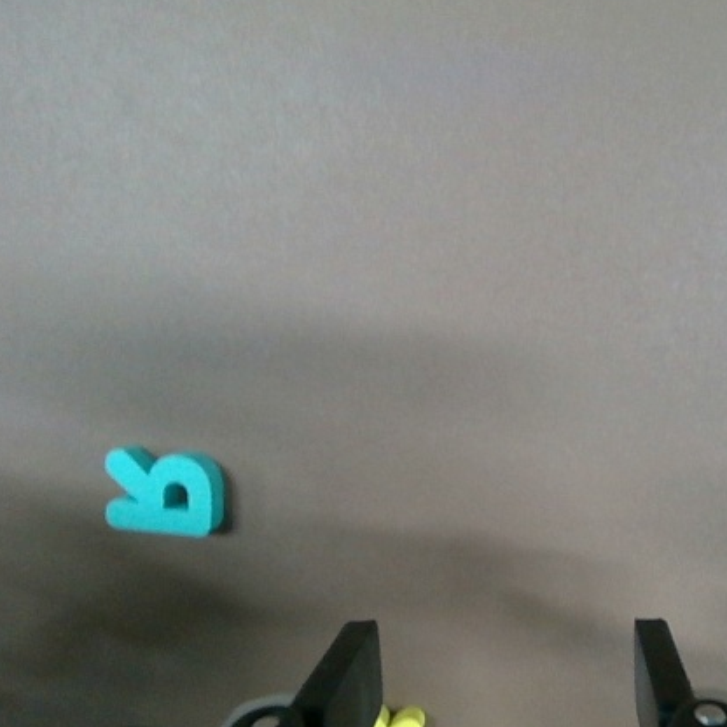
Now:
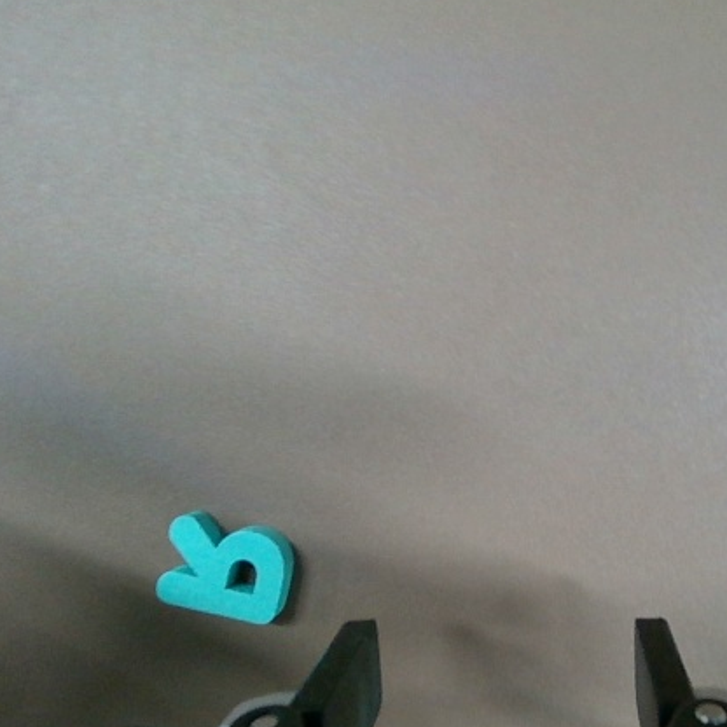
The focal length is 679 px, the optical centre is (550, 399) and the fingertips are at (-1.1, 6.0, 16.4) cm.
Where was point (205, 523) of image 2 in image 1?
[137, 455]
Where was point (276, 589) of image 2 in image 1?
[208, 505]
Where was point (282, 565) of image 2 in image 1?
[209, 483]
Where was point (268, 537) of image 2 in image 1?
[194, 460]
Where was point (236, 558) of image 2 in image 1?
[168, 481]
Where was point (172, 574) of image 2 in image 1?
[115, 502]
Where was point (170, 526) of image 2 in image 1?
[105, 459]
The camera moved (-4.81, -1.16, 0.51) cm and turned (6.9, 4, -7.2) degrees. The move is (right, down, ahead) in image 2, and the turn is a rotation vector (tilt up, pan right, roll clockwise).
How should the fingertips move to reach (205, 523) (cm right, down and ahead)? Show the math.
Same point in image 1: (137, 455)
Lens distortion: small
Without the rotation = (137, 455) rotated by (-6.9, -4, 7.2) degrees = (54, 484)
Shift in x = 54 - 205 = -151 px
Pixels from centre = 54 - 550 = -496 px
Depth = (focal length · move right - pixels from centre · move ahead) / shift = (679 · (-4.81) - (-496) · 0.51) / (-151) = (-3265.99 - (-252.96)) / (-151) = -3013.03 / (-151) = 20.0 cm
Right of the camera = (x - centre x) · depth / focal length = (205 - 550) · 20.0 / 679 = -10.2 cm
Down from the camera = (y - centre y) · depth / focal length = (523 - 399) · 20.0 / 679 = 3.7 cm
Offset = (right, down, depth) - fingertips = (-10.2, 3.7, 20.0) - (-1.1, 6.0, 16.4) = (-9.1, -2.3, 3.6) cm
Is that point where the fingertips would close? no
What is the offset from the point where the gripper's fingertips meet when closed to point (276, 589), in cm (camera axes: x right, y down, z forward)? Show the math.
Same point in image 1: (208, 505)
Lens distortion: small
Without the rotation = (208, 505) rotated by (-6.9, -4, 7.2) degrees = (121, 546)
Shift in x = 121 - 276 = -155 px
Pixels from centre = 121 - 550 = -429 px
Depth = (focal length · move right - pixels from centre · move ahead) / shift = (679 · (-4.81) - (-429) · 0.51) / (-155) = (-3265.99 - (-218.79)) / (-155) = -3047.2 / (-155) = 19.7 cm
Right of the camera = (x - centre x) · depth / focal length = (276 - 550) · 19.7 / 679 = -7.9 cm
Down from the camera = (y - centre y) · depth / focal length = (589 - 399) · 19.7 / 679 = 5.5 cm
Offset = (right, down, depth) - fingertips = (-7.9, 5.5, 19.7) - (-1.1, 6.0, 16.4) = (-6.8, -0.5, 3.3) cm
Is that point where the fingertips would close? no
